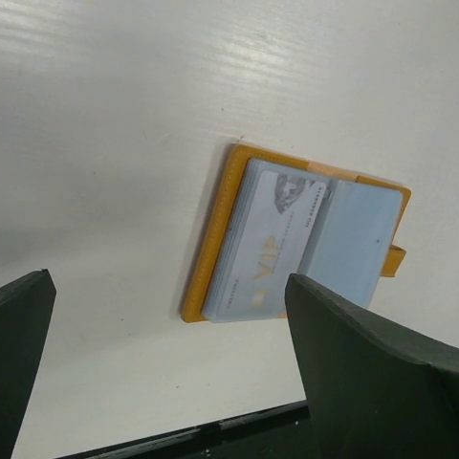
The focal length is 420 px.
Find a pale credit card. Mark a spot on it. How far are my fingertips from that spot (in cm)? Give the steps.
Where the fingertips would meet: pixel (170, 280), depth ≈ 14.9 cm
Pale credit card: pixel (289, 195), depth ≈ 23.0 cm
Forward = object depth − fingertip depth = 23.0 − 14.9 = 8.1 cm
Right of the fingertips ≈ 6.3 cm
Down from the fingertips ≈ -3.8 cm
Distance = √(forward² + right² + down²) = √(8.1² + 6.3² + (-3.8)²) = 10.9 cm
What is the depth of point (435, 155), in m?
0.299
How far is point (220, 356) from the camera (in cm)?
26.9
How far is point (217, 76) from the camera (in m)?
0.199
